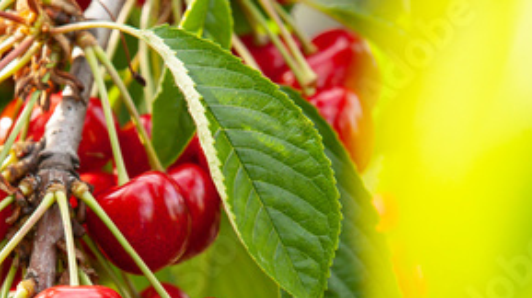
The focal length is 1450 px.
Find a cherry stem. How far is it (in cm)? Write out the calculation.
Pixel: (107, 116)
Opposite edges: (91, 50), (124, 183)
Size in pixels = √((124 − 91)² + (183 − 50)²) = 137 px
True size ≈ 3.0 cm
Distance = focal length × true size / size in pixels = 1450 × 3.0 / 137 = 31.8 cm
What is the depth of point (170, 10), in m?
0.374
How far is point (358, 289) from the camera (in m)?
0.333
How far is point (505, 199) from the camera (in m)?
0.147
